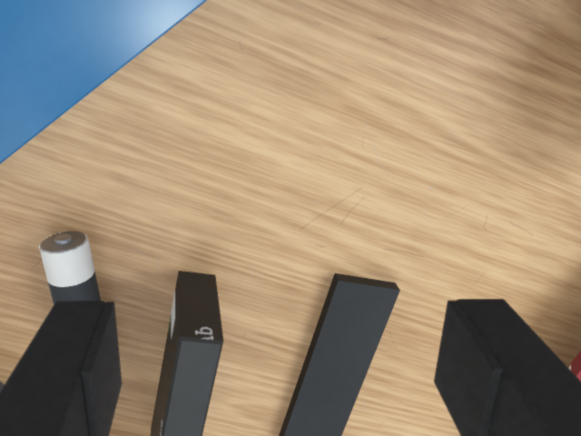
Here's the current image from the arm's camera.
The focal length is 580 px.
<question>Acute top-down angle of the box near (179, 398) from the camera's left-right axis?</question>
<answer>~77 deg</answer>
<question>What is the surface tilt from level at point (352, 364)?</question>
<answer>~0 deg</answer>
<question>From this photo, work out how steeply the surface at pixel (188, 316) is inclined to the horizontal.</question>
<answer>~90 deg</answer>
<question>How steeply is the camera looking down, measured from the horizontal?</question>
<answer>~62 deg</answer>
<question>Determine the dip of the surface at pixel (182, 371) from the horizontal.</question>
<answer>~0 deg</answer>
